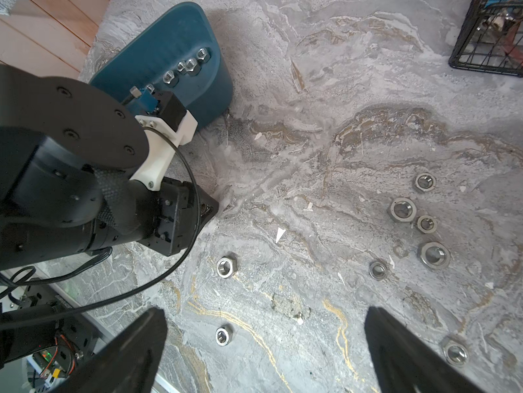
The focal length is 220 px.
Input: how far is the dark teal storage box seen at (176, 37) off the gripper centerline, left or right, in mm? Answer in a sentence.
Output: Centering the tool tip on the dark teal storage box seen at (176, 37) calls for a sideways translation of 152 mm left.
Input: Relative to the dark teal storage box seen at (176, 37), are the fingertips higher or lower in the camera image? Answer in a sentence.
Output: In the camera image, the fingertips appear lower than the dark teal storage box seen at (176, 37).
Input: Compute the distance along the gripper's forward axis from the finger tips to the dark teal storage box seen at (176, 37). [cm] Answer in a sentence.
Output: The fingertips would draw even with the dark teal storage box seen at (176, 37) after a forward move of 36.4 cm.
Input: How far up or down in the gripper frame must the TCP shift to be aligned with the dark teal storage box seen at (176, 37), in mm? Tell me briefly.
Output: Go 141 mm up.
